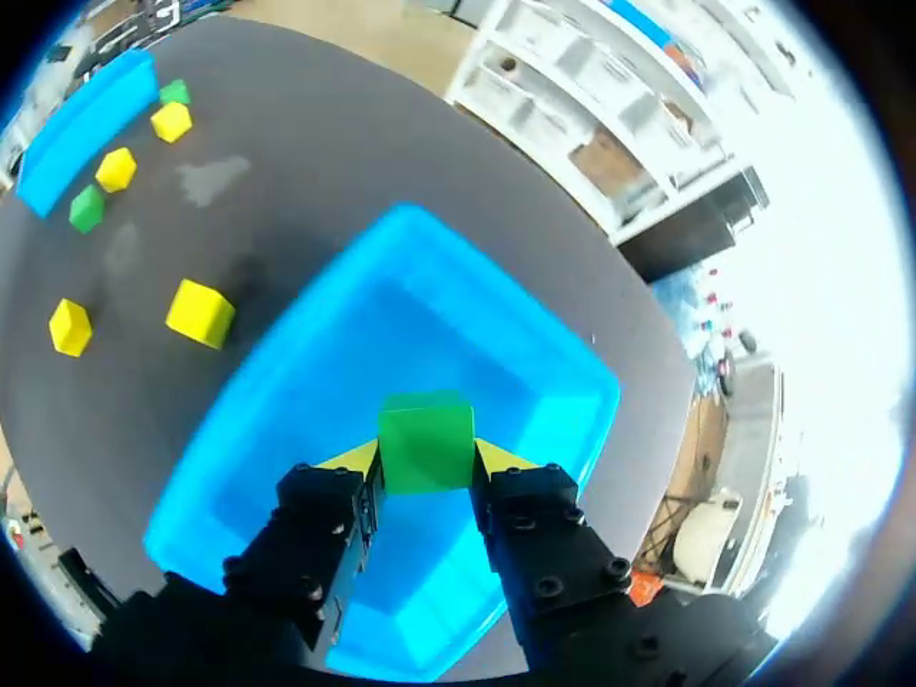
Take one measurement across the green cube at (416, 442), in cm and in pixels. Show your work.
Actual size ≈ 3.2 cm
Edges: (379, 445), (472, 440)
Size in pixels = √((472 − 379)² + (445 − 440)²) = 93 px
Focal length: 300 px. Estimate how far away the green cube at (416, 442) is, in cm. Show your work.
Depth = focal length × actual size ÷ size in pixels = 300 × 3.2 ÷ 93 = 10.3 cm
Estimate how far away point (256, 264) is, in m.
0.176
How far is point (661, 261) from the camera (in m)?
1.183
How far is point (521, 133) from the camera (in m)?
1.144
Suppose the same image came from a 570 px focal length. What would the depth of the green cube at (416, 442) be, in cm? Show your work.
Depth = focal length × actual size ÷ size in pixels = 570 × 3.2 ÷ 93 = 19.6 cm
